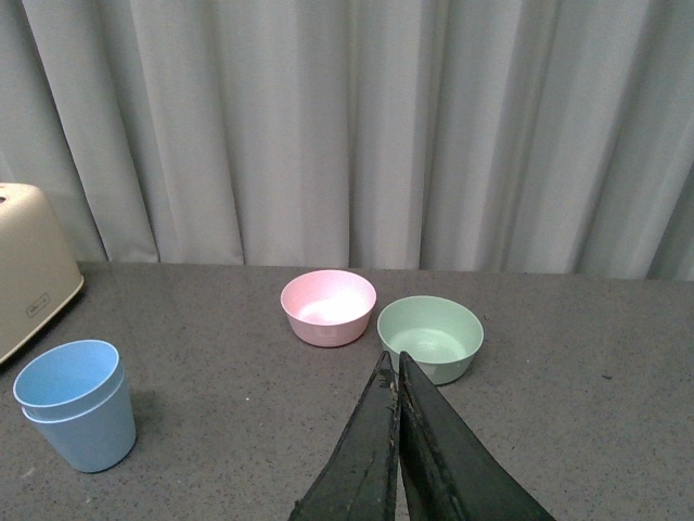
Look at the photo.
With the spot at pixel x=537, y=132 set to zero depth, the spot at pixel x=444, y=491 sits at -22.0 inches.
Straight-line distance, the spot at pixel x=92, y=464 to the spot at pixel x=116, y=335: 8.3 inches.
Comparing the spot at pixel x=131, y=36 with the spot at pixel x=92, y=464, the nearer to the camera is the spot at pixel x=92, y=464.
